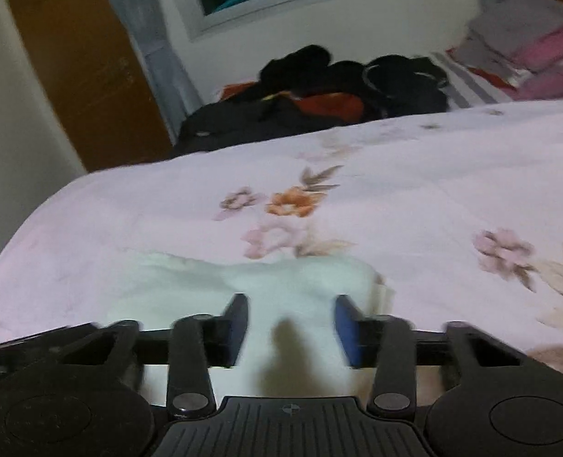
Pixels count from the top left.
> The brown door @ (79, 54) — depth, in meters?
1.697 m.
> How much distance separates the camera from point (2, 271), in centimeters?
47.1 cm.
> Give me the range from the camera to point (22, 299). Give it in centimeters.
38.9 cm.
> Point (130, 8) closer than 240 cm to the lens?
Yes.
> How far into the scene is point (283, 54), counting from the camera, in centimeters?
167.0 cm.
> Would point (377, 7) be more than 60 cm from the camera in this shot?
Yes.
